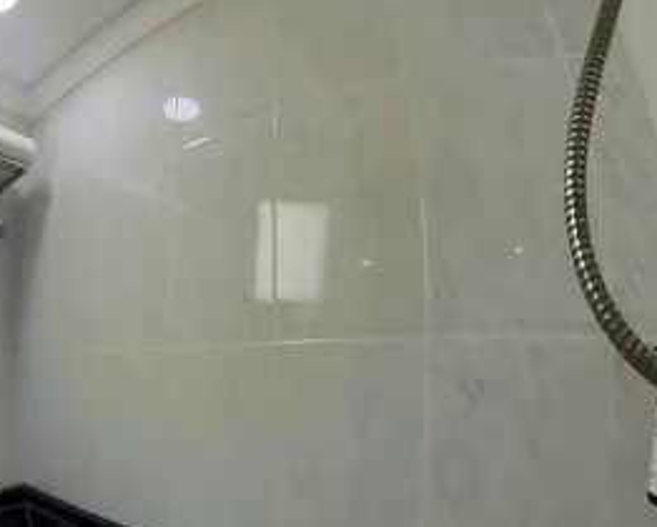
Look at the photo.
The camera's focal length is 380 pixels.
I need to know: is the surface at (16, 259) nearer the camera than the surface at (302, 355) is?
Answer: no
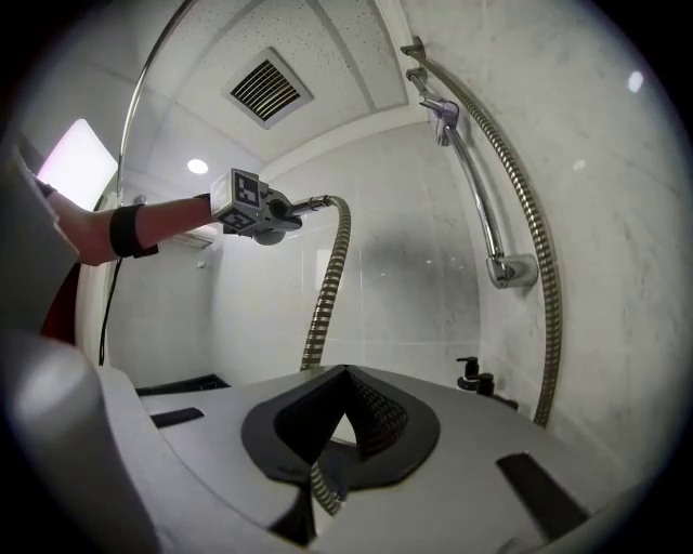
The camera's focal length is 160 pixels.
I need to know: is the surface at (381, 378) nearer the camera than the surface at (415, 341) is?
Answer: yes
